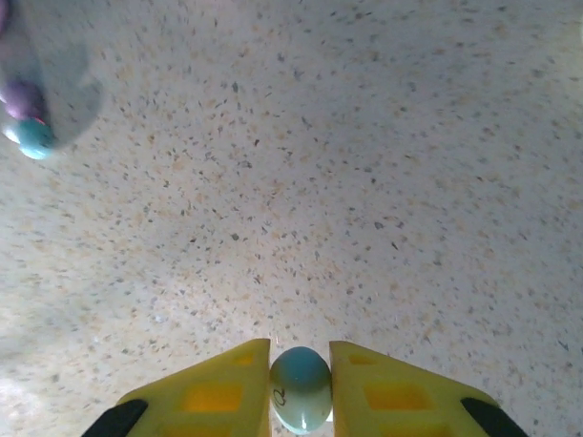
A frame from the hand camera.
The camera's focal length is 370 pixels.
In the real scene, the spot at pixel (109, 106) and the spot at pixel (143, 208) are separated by 6 cm, point to point.
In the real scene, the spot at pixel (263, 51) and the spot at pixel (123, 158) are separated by 9 cm, point to point.
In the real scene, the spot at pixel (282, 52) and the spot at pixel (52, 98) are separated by 13 cm, point to point.
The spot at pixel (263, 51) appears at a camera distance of 18 cm.
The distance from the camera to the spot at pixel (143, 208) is 20 cm.
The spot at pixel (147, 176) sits 20 cm from the camera.
